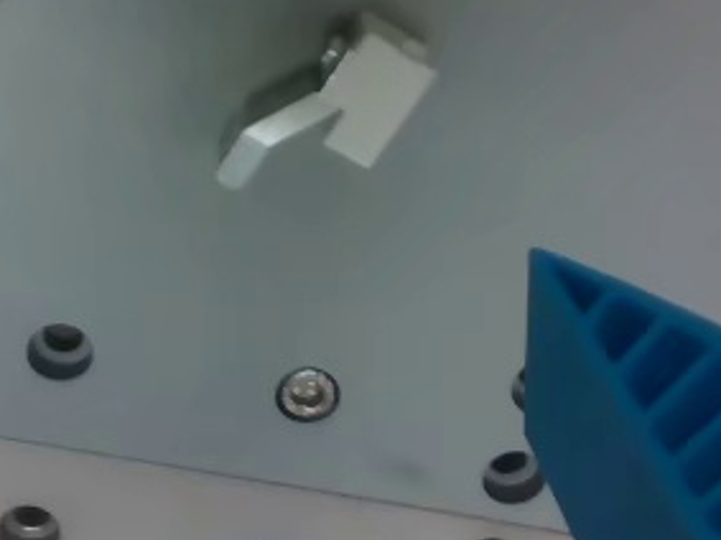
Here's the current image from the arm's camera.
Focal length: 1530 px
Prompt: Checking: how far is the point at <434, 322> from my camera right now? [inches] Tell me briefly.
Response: That's 17.0 inches.

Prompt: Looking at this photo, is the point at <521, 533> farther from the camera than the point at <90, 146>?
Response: Yes

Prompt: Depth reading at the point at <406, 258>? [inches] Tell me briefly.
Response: Looks like 16.6 inches.

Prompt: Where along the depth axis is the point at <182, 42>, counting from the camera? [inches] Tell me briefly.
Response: The point at <182, 42> sits about 15.3 inches away.

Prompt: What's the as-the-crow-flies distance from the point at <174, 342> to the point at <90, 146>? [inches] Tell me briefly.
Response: About 2.5 inches, straight-line.

